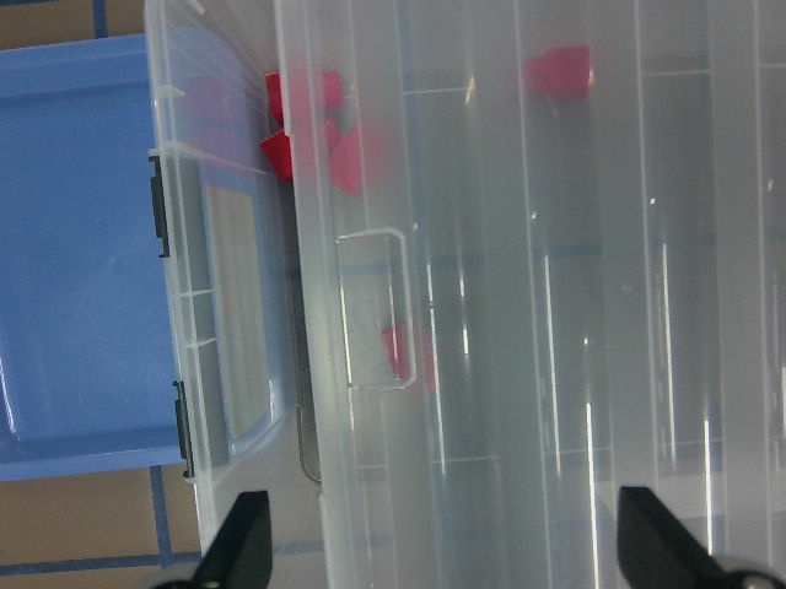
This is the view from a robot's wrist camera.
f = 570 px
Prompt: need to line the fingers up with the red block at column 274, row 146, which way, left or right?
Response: left

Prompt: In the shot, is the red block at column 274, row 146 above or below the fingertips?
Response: above

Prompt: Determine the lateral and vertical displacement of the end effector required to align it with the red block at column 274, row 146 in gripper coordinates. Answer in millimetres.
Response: left 106 millimetres; up 139 millimetres

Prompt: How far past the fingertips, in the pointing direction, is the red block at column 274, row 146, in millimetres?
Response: 283 millimetres

